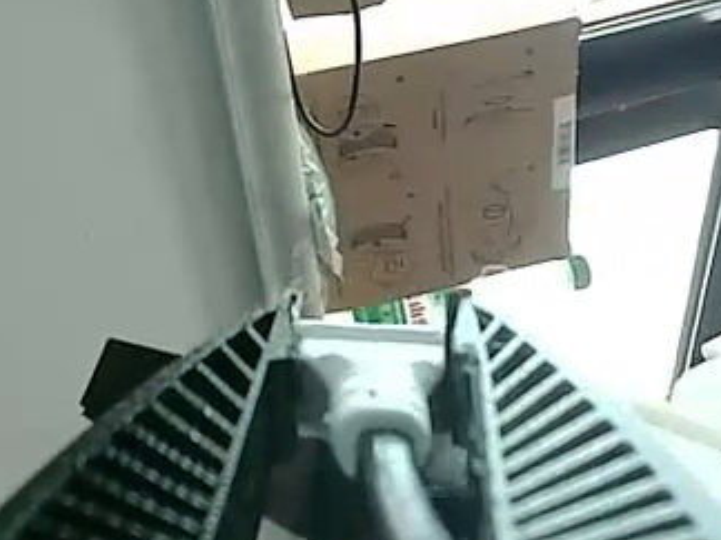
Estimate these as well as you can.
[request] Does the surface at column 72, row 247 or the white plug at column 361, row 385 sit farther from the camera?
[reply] The surface at column 72, row 247 is deeper.
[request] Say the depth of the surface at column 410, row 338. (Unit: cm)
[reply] I'd say 13.5 centimetres.
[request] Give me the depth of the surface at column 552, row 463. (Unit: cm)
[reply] I'd say 10.0 centimetres.
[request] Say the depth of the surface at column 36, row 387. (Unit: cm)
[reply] The surface at column 36, row 387 sits about 59.7 centimetres away.
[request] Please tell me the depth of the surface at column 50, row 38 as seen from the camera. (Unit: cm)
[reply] Maybe 45.0 centimetres.
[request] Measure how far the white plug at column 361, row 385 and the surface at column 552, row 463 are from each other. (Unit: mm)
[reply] Best guess: 32 millimetres.
